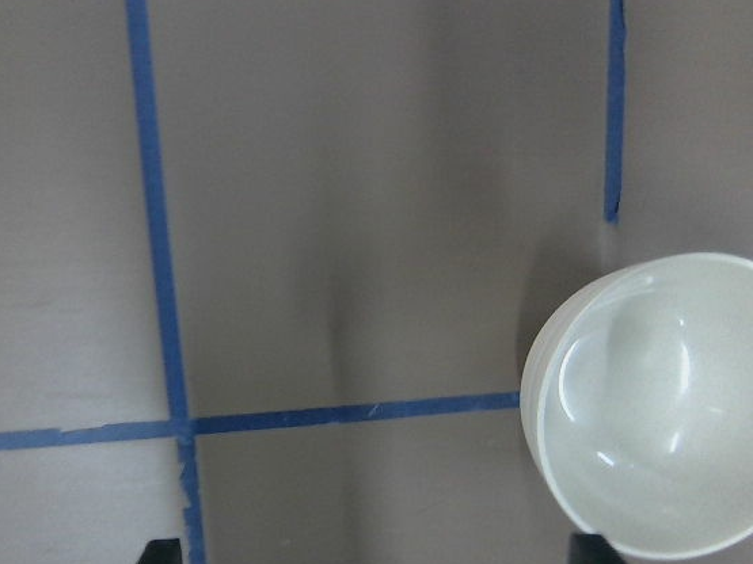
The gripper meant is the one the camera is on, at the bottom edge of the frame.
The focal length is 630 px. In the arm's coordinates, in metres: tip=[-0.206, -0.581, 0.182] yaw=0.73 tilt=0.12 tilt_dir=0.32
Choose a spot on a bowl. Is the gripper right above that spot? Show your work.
Bowl: at (636, 383)
Going straight down, the gripper lands at: (307, 377)
Error right in the image ≈ 0.190 m
Error up in the image ≈ -0.009 m
Image right, in the arm's axes = (cos(yaw), sin(yaw)) = (cos(0.73), sin(0.73)) = (0.745, 0.667)
Image up, in the arm's axes = (-sin(yaw), cos(yaw)) = (-0.667, 0.745)
Move = error right * image right + error up * image up = 0.190 * (0.745, 0.667) + (-0.009) * (-0.667, 0.745) = (0.148, 0.120) m
Goal = tip + move = (-0.206, -0.581) + (0.148, 0.120) = (-0.058, -0.461) m
Length of the move = sqrt(0.148^2 + 0.120^2) = 0.191 m
Lined up (within 0.02 m)? 0.191 >= 0.02, so no
